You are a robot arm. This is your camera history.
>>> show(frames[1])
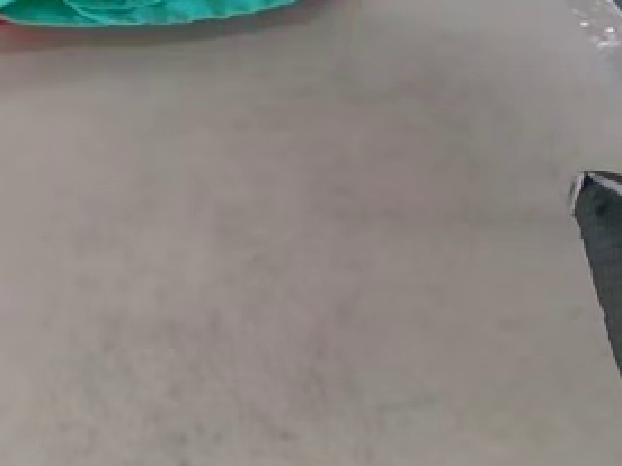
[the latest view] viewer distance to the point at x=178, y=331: 29.2 cm.
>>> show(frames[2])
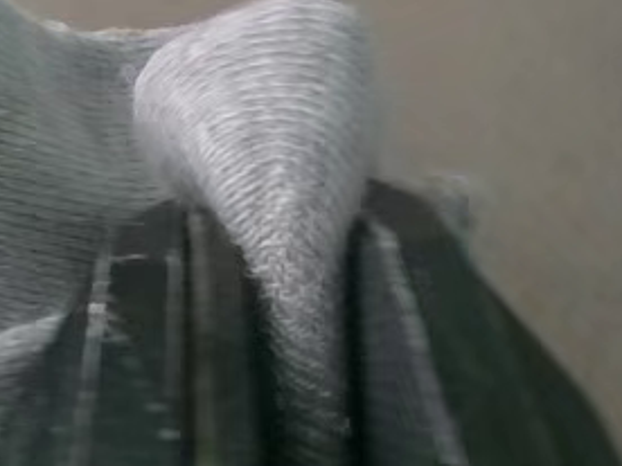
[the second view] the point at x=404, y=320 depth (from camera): 6.7 cm.
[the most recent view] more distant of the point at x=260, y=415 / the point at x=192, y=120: The point at x=192, y=120.
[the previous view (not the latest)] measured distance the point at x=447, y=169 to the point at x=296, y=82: 8.1 cm.
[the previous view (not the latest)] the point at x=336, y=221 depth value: 32.8 cm.
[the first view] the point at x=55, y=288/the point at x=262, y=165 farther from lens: The point at x=262, y=165.
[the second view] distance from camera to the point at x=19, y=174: 9.0 cm.
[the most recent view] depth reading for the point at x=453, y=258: 7.6 cm.
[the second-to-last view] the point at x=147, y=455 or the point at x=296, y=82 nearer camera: The point at x=147, y=455.
